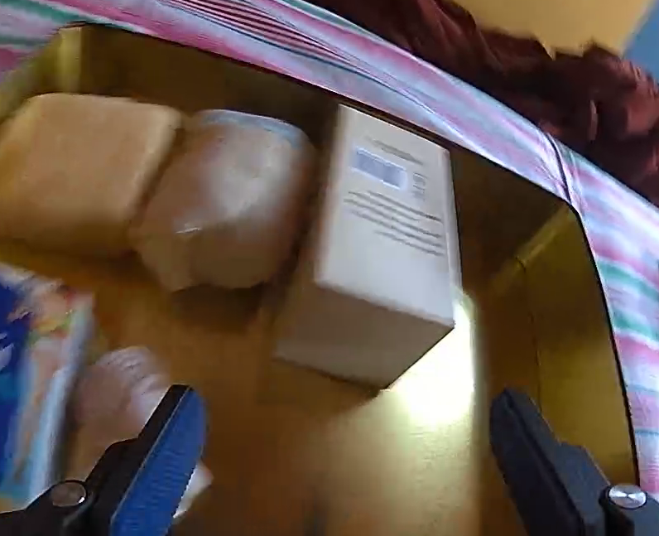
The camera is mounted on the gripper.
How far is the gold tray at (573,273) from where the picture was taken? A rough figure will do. 23cm.
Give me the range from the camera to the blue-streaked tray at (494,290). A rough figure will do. This image doesn't seem to have a blue-streaked tray in it.
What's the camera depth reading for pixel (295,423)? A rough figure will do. 18cm.
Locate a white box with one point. (382,257)
